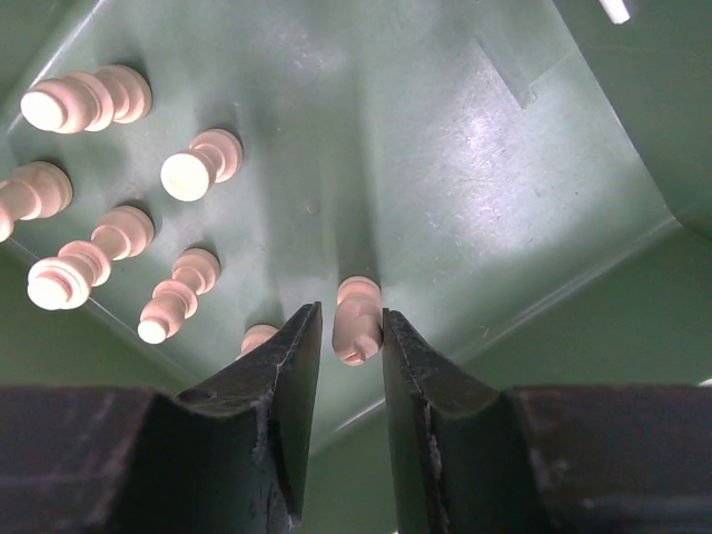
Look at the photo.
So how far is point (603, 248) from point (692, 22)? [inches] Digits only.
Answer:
3.7
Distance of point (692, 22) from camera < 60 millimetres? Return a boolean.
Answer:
false
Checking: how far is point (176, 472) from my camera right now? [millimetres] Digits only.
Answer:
41
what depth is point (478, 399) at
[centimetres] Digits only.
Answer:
7.3
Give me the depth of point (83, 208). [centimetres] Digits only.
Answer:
15.3
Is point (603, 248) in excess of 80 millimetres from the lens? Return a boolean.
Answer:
true
